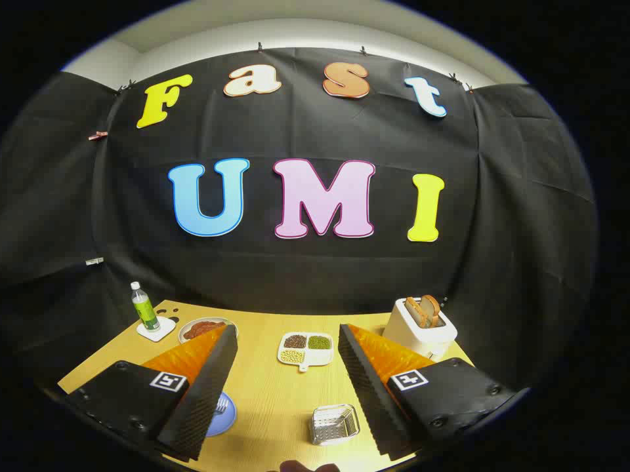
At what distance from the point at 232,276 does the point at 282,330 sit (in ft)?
1.034

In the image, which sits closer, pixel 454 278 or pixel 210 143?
pixel 210 143

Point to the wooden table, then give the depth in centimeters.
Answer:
[265,394], 36.4 centimeters

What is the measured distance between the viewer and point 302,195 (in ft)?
2.473

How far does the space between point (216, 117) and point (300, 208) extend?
0.551 m

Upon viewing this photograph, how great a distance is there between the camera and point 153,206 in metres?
0.716

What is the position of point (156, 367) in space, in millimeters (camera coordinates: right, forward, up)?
(-75, 63, -74)

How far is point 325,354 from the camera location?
0.525 m

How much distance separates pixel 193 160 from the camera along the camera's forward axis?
69.4 cm

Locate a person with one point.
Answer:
[300, 471]

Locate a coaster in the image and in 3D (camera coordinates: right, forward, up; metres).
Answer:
(164, 330), at (-0.533, 0.562, -0.389)

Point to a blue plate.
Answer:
[225, 419]

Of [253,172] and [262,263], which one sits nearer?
[253,172]

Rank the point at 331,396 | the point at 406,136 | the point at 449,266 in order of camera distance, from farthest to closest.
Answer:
the point at 449,266 > the point at 406,136 > the point at 331,396

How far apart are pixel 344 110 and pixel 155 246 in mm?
1034

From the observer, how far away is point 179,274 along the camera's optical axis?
79.1cm

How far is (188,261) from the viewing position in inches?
30.69

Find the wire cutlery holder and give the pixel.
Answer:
[333, 425]

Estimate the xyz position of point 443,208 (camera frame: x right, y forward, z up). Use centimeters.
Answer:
(56.7, 82.1, 14.1)

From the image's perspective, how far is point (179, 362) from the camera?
7.4cm

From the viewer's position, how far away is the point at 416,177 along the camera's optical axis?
0.785 metres

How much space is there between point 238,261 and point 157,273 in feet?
1.515
